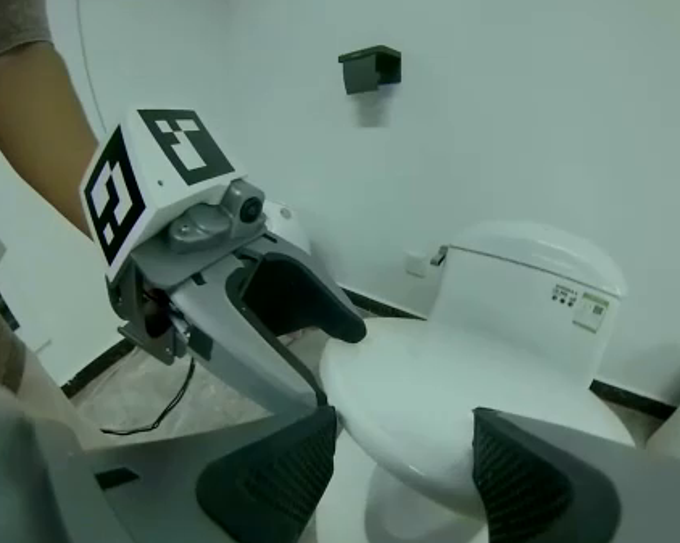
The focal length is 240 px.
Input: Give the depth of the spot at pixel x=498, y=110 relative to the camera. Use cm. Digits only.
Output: 51.1
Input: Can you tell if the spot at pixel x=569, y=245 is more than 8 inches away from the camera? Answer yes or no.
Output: yes
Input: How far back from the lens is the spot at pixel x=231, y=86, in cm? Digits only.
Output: 130.1
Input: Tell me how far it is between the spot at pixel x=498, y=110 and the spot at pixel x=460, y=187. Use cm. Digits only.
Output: 26.1
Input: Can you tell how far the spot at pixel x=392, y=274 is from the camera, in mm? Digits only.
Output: 1060
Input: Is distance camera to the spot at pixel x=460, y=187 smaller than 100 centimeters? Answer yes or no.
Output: yes
